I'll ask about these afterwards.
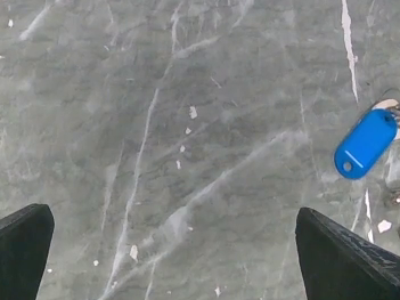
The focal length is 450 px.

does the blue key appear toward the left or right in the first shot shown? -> Right.
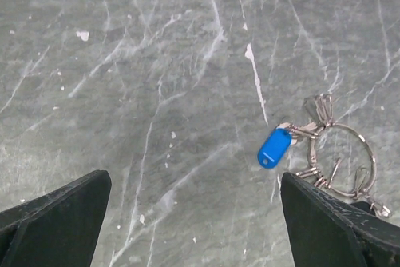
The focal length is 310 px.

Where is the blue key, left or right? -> Right.
